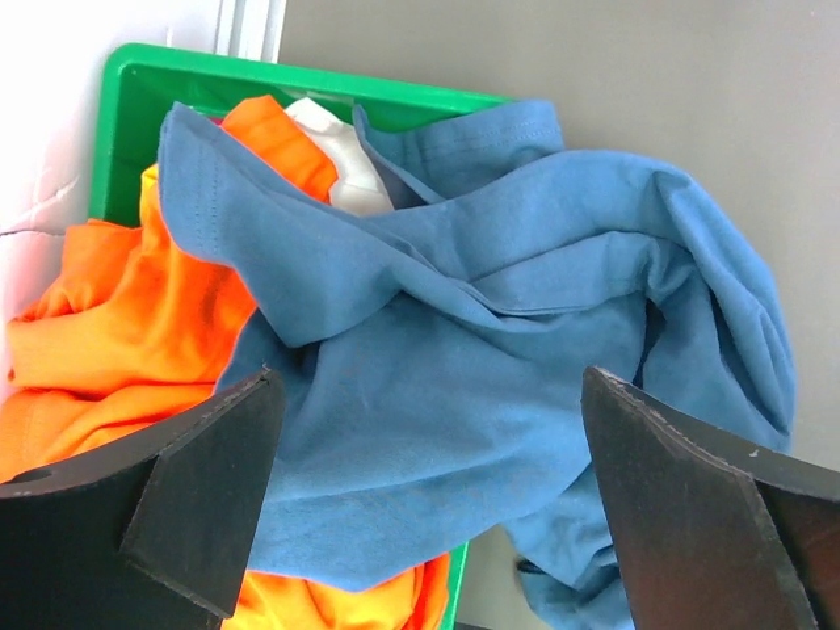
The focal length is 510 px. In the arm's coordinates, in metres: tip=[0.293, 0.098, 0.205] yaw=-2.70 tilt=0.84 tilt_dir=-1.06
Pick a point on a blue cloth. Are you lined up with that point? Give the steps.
Blue cloth: at (429, 331)
Going straight down, the gripper lands at: (446, 351)
Error right in the image ~ -0.008 m
Error up in the image ~ 0.009 m
Image right, in the arm's axes = (cos(yaw), sin(yaw)) = (cos(-2.70), sin(-2.70)) = (-0.904, -0.427)
Image up, in the arm's axes = (-sin(yaw), cos(yaw)) = (0.427, -0.904)
Move = error right * image right + error up * image up = -0.008 * (-0.904, -0.427) + 0.009 * (0.427, -0.904) = (0.011, -0.005) m
Goal = tip + move = (0.293, 0.098) + (0.011, -0.005) = (0.304, 0.093) m
Distance to move = sqrt(0.011**2 + (-0.005)**2) = 0.012 m
Lined up (within 0.02 m)? 0.012 < 0.02, so yes
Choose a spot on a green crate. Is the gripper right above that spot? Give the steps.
Green crate: at (147, 78)
Going straight down, the gripper lands at: (446, 351)
Error right in the image ~ -0.171 m
Error up in the image ~ 0.150 m
Image right, in the arm's axes = (cos(yaw), sin(yaw)) = (cos(-2.70), sin(-2.70)) = (-0.904, -0.427)
Image up, in the arm's axes = (-sin(yaw), cos(yaw)) = (0.427, -0.904)
Move = error right * image right + error up * image up = -0.171 * (-0.904, -0.427) + 0.150 * (0.427, -0.904) = (0.219, -0.063) m
Goal = tip + move = (0.293, 0.098) + (0.219, -0.063) = (0.512, 0.035) m
Distance to move = sqrt(0.219**2 + (-0.063)**2) = 0.228 m
Lined up (within 0.02 m)? 0.228 >= 0.02, so no
